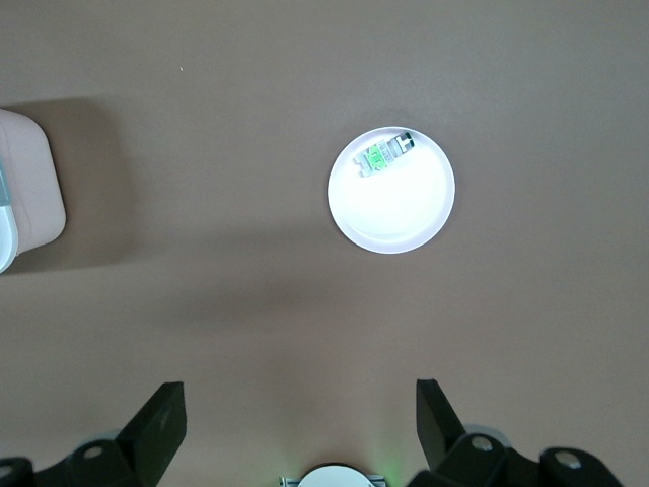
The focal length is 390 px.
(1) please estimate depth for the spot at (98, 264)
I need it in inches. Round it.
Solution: approx. 25 inches
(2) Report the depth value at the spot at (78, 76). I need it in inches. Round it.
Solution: approx. 23 inches
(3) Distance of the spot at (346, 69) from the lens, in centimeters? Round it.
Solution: approx. 56 centimeters
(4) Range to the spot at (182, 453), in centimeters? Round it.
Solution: approx. 71 centimeters
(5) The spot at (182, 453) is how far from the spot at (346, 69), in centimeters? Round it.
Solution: approx. 71 centimeters
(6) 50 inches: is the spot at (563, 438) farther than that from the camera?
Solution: no
